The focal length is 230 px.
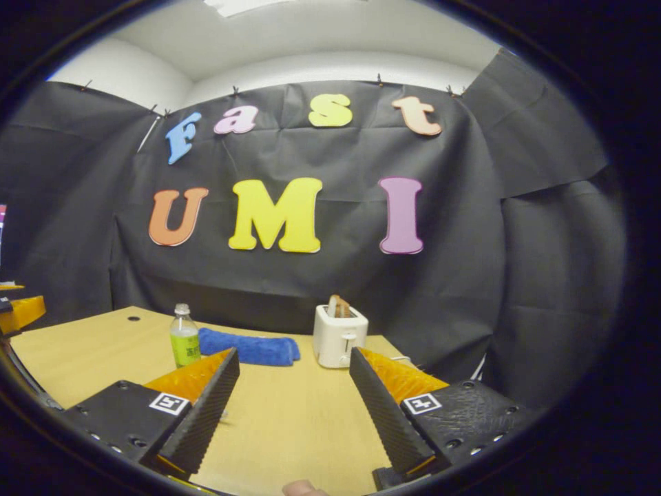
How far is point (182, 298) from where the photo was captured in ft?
2.436

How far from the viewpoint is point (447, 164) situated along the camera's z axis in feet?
2.367

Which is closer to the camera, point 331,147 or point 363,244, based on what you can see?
point 363,244

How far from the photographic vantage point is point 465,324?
2.107 feet

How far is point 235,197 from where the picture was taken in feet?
2.645

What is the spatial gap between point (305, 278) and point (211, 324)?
1.449 feet

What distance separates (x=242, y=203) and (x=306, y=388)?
74.2 centimetres

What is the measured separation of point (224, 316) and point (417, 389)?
0.830 metres

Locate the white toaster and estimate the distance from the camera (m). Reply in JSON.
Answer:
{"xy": [338, 335], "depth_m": 0.525}

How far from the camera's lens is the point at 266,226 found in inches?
30.95

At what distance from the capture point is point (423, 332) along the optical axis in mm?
696

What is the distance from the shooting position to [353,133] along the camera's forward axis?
0.825 metres

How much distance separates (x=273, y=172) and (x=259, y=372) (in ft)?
2.576

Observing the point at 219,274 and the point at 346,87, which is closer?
the point at 219,274

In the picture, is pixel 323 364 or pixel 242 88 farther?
pixel 242 88

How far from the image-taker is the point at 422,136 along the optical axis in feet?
2.536

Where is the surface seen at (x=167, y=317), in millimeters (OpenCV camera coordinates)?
(-669, 333, 699)

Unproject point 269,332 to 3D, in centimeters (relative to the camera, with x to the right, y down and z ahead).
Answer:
(-21.8, 35.8, 74.7)
